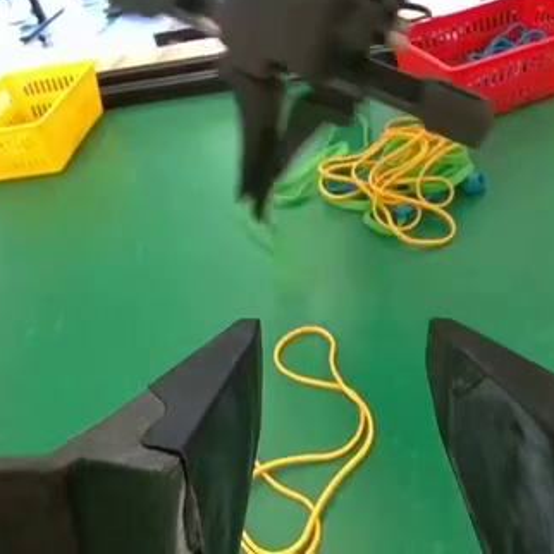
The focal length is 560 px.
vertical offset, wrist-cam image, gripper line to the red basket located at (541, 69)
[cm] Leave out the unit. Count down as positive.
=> -4.0
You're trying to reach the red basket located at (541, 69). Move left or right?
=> right
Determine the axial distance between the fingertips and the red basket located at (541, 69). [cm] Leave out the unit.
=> 36.2
